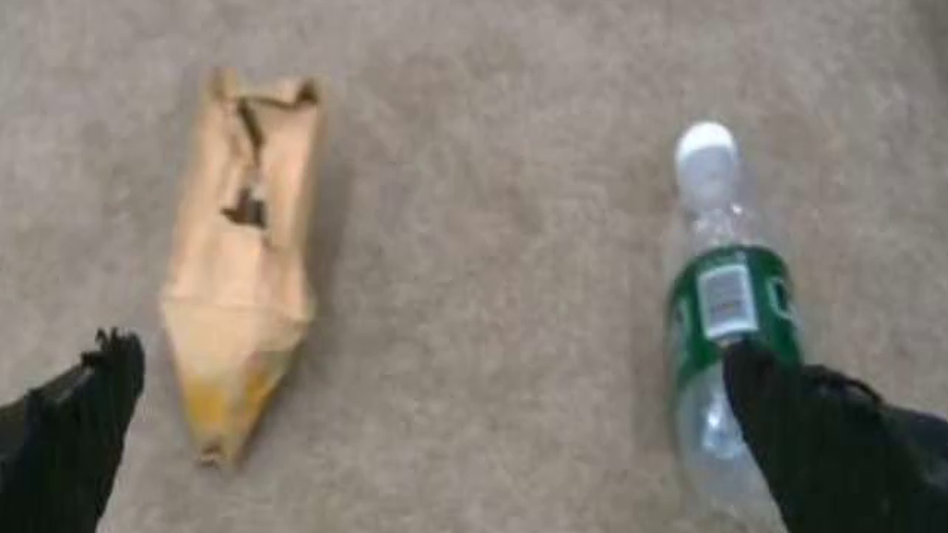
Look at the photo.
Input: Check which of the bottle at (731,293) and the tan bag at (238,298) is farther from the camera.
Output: the tan bag
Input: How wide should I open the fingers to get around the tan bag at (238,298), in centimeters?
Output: 7 cm
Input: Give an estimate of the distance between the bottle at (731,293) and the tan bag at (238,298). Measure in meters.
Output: 0.24 m
